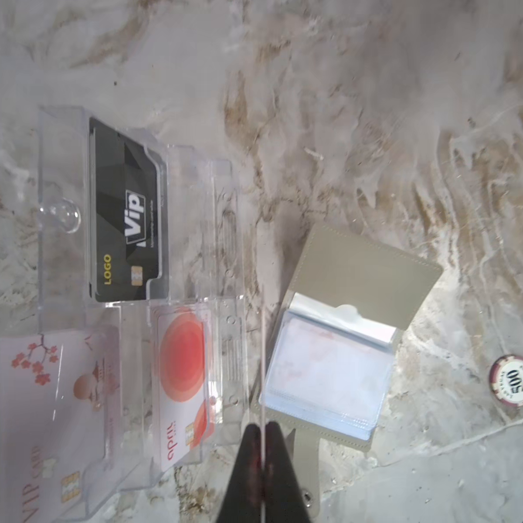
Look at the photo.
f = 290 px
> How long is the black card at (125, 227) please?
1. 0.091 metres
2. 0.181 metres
1. 0.091 metres
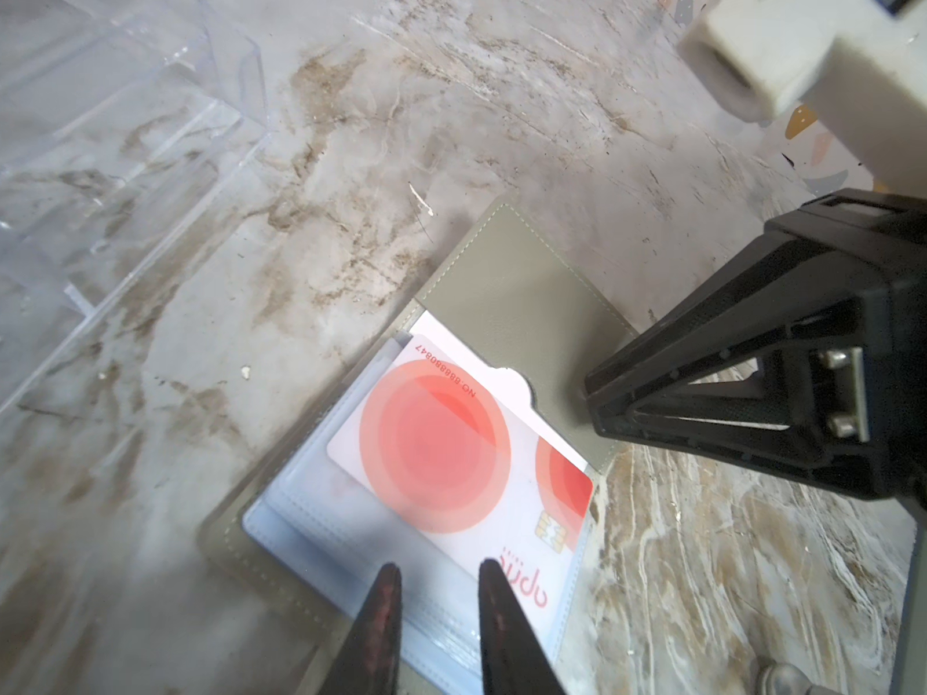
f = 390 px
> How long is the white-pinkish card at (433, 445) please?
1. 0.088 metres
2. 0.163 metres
1. 0.088 metres
